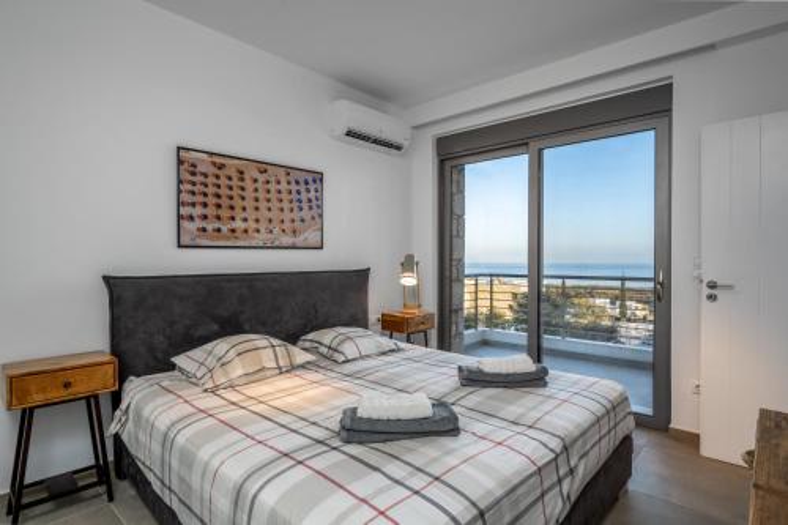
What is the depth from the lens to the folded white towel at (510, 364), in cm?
220.9
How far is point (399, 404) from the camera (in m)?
1.58
